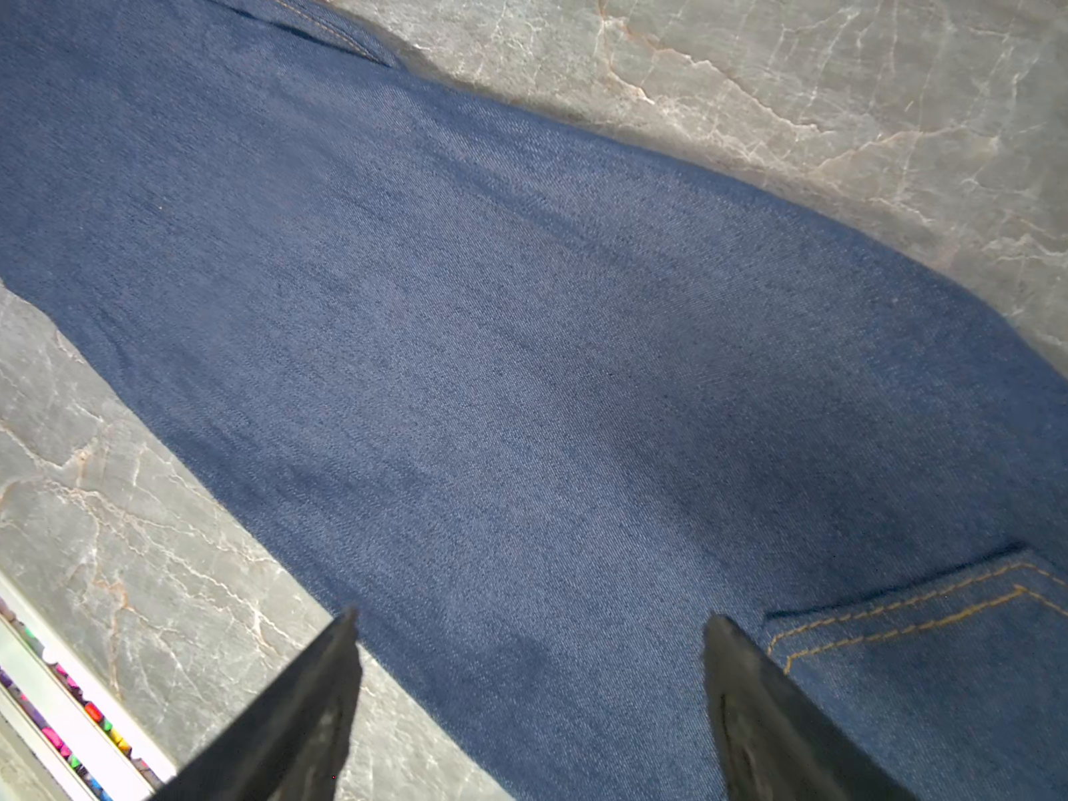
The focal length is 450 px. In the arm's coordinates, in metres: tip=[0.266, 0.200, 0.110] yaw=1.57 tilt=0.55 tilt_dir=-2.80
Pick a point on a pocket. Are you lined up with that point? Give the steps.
Pocket: at (964, 666)
Spot straight below the gripper: (567, 530)
Gap right in the picture ~ 0.140 m
Gap up in the picture ~ -0.040 m
Picture right, in the arm's axes = (cos(yaw), sin(yaw)) = (cos(1.57), sin(1.57)) = (0.001, 1.000)
Picture up, in the arm's axes = (-sin(yaw), cos(yaw)) = (-1.000, 0.001)
Move = gap right * picture right + gap up * picture up = 0.140 * (0.001, 1.000) + (-0.040) * (-1.000, 0.001) = (0.040, 0.140) m
Goal = tip + move = (0.266, 0.200) + (0.040, 0.140) = (0.306, 0.340) m
Distance to move = sqrt(0.040**2 + 0.140**2) = 0.146 m
Lined up (within 0.02 m)? 0.146 >= 0.02, so no
